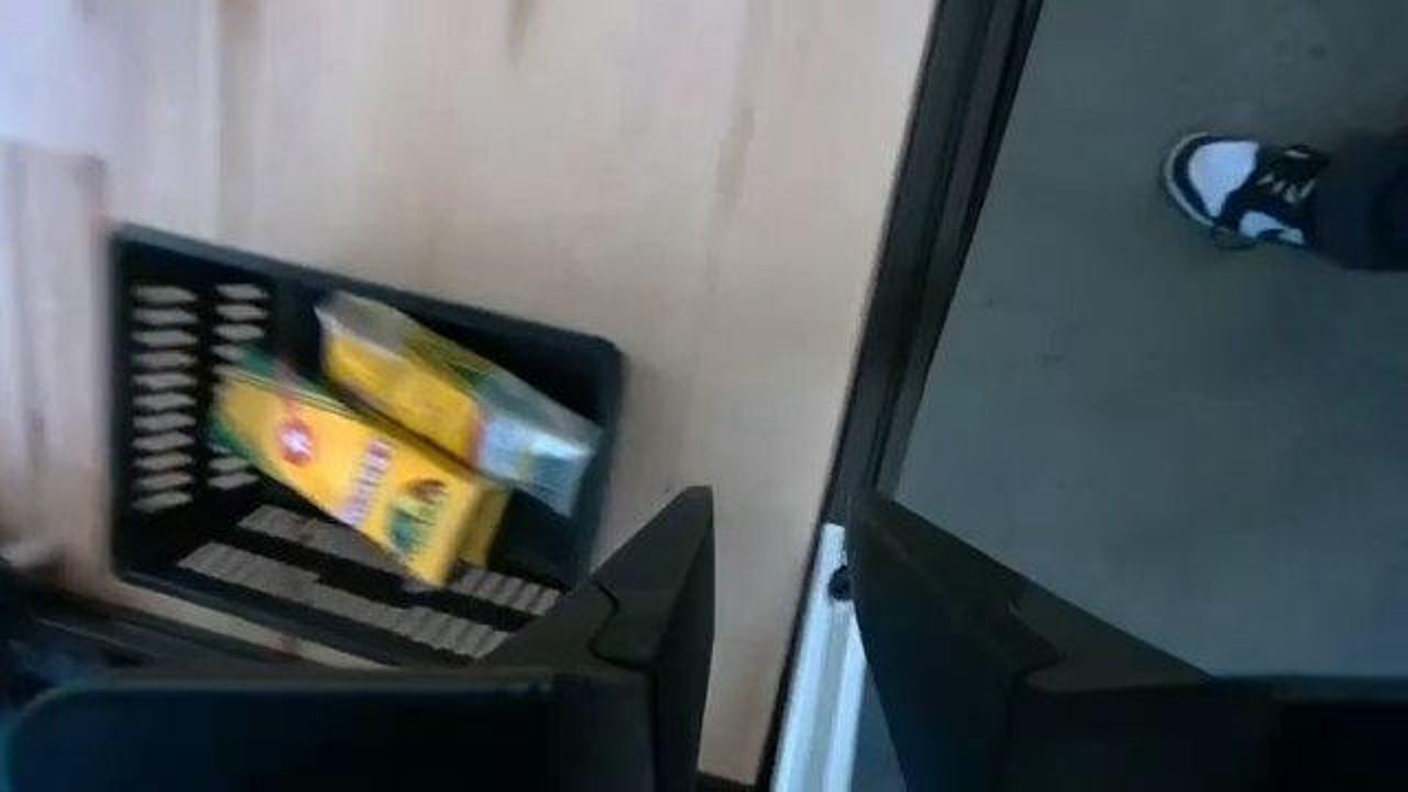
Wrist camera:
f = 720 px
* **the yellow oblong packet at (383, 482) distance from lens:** 22.1 cm
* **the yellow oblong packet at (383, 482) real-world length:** 10.3 cm
